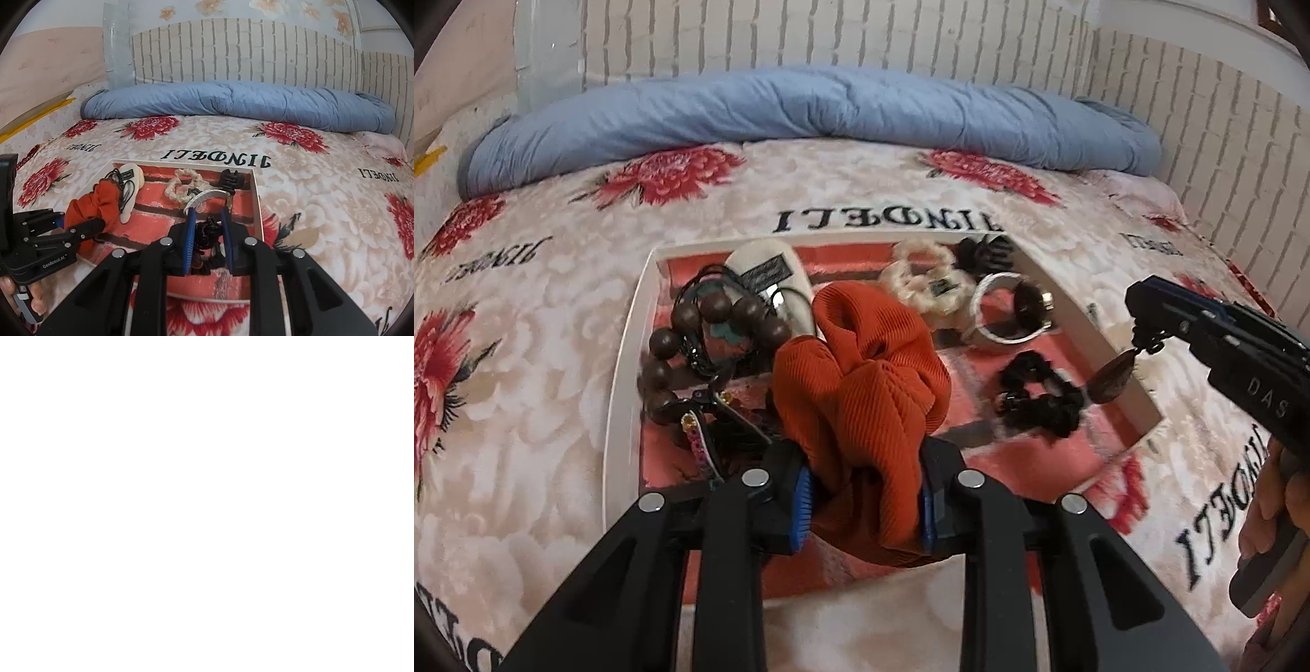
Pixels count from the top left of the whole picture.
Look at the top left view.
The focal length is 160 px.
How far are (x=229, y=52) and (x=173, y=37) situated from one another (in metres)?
0.42

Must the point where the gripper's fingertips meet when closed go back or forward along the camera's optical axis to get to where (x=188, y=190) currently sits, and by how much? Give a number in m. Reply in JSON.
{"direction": "forward", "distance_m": 0.142}

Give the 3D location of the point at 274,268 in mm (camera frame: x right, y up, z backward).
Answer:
(29, -43, -55)

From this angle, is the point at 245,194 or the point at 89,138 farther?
the point at 89,138

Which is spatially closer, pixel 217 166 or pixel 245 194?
pixel 245 194

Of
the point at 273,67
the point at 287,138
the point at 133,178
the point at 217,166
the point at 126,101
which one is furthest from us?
the point at 273,67

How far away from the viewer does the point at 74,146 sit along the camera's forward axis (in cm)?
52.8

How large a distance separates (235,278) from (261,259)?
0.471 feet

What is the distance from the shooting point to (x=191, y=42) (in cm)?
84.4

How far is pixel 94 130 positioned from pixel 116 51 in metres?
0.83

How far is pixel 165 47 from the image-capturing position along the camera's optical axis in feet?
2.90

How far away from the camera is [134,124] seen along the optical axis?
678 millimetres

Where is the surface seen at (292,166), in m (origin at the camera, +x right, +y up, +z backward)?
(0.211, 0.008, -0.358)

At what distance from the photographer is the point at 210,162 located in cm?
38.0

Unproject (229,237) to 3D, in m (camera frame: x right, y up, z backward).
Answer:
(0.012, -0.038, -0.083)

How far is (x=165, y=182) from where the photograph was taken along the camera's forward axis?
1.059ft

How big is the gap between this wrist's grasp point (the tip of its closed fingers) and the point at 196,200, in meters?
0.12

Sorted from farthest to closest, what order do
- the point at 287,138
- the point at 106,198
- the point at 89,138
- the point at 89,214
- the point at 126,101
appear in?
the point at 126,101 > the point at 89,138 > the point at 287,138 > the point at 106,198 > the point at 89,214

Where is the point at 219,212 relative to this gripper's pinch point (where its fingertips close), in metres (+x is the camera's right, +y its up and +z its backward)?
(0.018, -0.035, -0.129)

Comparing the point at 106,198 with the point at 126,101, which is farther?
the point at 126,101

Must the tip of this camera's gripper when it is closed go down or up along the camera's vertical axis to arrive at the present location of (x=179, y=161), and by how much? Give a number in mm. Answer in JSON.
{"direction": "up", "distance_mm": 57}

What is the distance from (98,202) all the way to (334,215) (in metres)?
0.38

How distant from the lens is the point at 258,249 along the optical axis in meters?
0.07

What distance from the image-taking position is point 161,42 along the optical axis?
86.3 centimetres

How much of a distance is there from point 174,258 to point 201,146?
15.89 inches

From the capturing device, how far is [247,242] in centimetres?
7.6

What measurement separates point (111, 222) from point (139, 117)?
0.72 m
